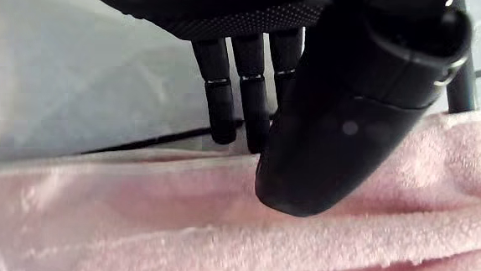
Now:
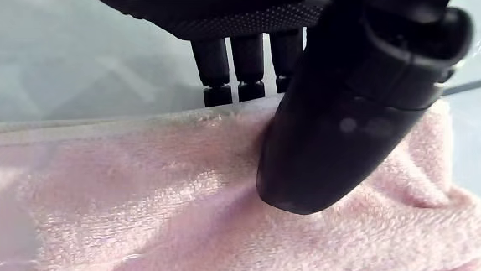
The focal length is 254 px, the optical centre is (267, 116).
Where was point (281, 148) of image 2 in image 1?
on the gripper
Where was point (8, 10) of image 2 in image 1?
[77, 0]
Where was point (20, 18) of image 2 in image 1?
[88, 9]
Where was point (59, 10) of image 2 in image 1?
hidden
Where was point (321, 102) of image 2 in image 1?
on the gripper
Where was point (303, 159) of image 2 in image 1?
on the gripper
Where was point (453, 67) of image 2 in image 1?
on the gripper
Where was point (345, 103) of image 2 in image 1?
on the gripper
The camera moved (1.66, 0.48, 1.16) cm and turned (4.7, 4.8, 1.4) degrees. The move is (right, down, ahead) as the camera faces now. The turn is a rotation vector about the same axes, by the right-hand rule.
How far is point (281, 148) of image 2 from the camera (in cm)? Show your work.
In image 1: it moves with the camera, so can't triangulate
Estimated depth ≈ 7.8 cm
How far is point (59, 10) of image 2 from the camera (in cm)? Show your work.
In image 1: hidden, so can't triangulate
Estimated depth ≈ 16.7 cm
